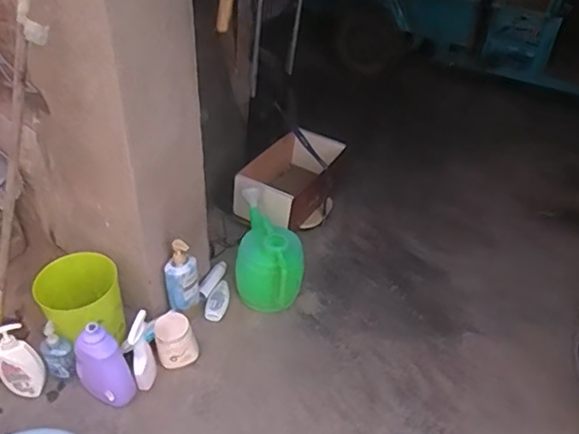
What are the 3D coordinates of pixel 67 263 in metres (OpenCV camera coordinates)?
(-0.619, 0.130, 1.531)

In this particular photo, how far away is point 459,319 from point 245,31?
1174 millimetres

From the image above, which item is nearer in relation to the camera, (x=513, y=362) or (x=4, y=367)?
(x=4, y=367)

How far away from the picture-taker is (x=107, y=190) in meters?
1.489

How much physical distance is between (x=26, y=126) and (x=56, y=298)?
0.493m

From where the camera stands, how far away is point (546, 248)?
2.206m

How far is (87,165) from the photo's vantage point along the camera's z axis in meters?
1.499

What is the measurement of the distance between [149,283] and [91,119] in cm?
49.4

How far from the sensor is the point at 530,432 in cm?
144.3

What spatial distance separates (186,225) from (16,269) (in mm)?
672

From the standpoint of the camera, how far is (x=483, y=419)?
1469 millimetres

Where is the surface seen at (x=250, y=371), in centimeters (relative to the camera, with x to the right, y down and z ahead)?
(-11.6, 45.4, 161.0)

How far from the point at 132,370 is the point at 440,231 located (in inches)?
53.10

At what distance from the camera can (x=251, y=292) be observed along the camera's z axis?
5.589 feet

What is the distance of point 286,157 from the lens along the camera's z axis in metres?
2.247

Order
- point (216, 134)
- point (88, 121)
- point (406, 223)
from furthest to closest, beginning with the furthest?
point (406, 223)
point (216, 134)
point (88, 121)

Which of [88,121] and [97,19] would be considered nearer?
[97,19]

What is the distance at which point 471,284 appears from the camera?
1.946m

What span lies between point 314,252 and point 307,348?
42.7 centimetres

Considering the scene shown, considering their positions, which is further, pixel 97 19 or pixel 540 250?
pixel 540 250

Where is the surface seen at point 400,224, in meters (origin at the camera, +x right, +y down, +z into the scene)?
(0.461, 0.030, 2.270)

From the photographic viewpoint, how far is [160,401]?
1518 mm

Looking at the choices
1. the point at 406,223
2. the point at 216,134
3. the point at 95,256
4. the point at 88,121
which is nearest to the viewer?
the point at 88,121
